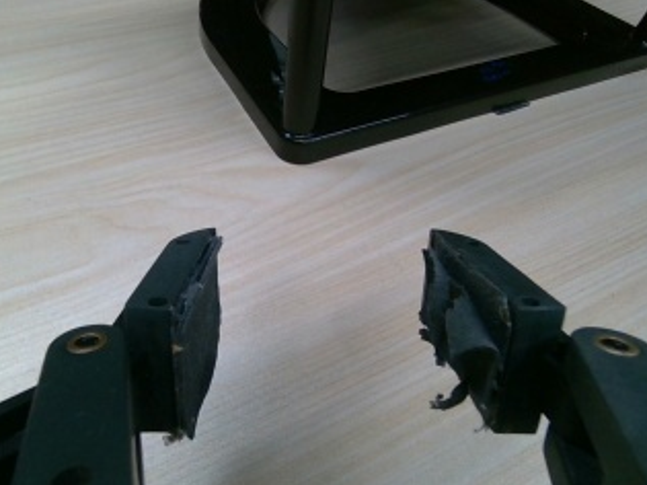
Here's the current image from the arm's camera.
Tell me the distance between the camera and the spot at (381,95).
around 236 mm
How far apart are the spot at (292,387) and the spot at (97,155) in real space, point to point?
around 143 mm
Would you say the spot at (97,155) lies more than 360 mm from where the camera is?
nope
If I'm looking through this camera, how far away is the spot at (469,368)?
around 83 mm
Is the spot at (113,173) located more distant from the camera compared to the spot at (44,17)?
nope
Less than 90 mm between the lens and the spot at (292,387)?
nope
Depth estimate for the spot at (643,319), please.
around 180 mm
